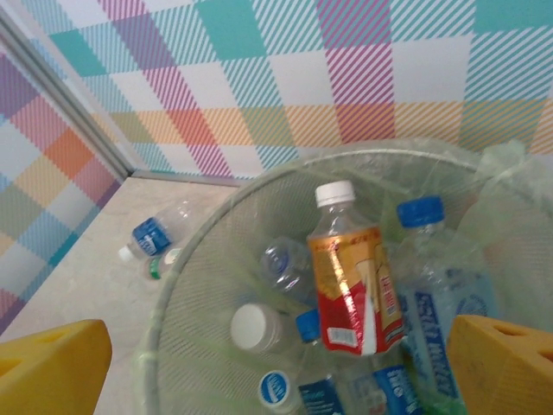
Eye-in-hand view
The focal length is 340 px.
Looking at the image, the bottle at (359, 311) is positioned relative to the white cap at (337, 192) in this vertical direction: down.
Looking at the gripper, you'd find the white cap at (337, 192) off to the right in this shot.
